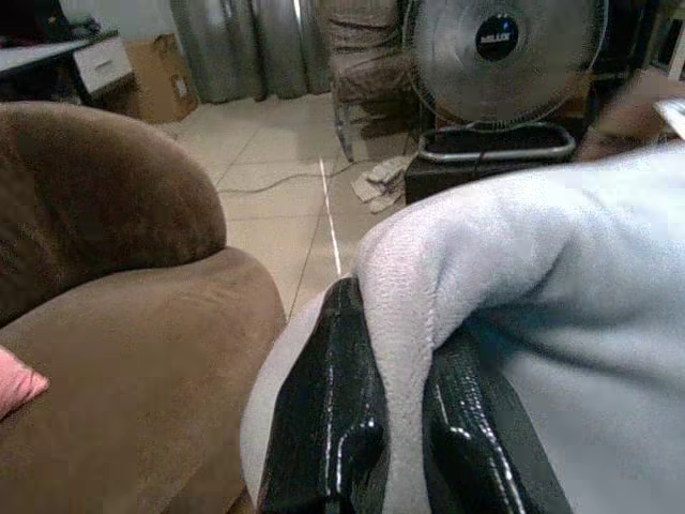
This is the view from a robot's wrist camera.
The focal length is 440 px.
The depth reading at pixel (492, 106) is 1082 mm.
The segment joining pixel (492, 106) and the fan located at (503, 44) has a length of 149 mm.
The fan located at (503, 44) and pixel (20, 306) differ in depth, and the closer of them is pixel (20, 306).
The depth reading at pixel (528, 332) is 89 mm.
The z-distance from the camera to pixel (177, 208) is 806 mm.
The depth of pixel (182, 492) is 513 mm.
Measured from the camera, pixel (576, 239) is 83 mm away.
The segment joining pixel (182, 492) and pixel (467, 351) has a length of 558 mm.
